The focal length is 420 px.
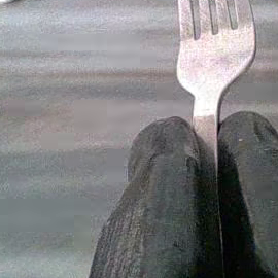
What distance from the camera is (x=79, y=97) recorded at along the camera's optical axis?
0.285 metres

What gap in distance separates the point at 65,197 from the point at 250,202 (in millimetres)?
161

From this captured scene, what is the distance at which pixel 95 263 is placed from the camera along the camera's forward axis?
6.5 cm

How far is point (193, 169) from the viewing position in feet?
0.237

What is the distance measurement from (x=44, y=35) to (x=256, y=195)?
330 mm

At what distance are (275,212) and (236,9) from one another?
78 millimetres

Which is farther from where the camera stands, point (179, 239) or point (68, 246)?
point (68, 246)

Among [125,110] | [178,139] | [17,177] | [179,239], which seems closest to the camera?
[179,239]

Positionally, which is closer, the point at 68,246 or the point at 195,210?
the point at 195,210

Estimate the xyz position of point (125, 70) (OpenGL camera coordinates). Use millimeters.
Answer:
(-10, 51, -309)

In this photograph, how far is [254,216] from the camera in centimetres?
6.3

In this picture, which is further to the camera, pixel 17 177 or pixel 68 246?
pixel 17 177

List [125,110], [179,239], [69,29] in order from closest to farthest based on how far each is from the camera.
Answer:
1. [179,239]
2. [125,110]
3. [69,29]

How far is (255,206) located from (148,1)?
385 millimetres

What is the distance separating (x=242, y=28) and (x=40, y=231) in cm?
13.5

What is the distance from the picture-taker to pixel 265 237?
0.060m

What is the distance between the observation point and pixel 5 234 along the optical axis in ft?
0.658

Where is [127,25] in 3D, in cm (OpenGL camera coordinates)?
(-1.1, 10.4, -37.4)

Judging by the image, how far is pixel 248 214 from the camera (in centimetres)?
6.4

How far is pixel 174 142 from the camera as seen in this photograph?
8.2 centimetres

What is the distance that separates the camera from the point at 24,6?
1.381 feet

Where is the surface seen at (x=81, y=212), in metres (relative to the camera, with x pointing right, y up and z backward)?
(-0.027, -0.035, -0.206)

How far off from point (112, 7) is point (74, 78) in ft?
0.454
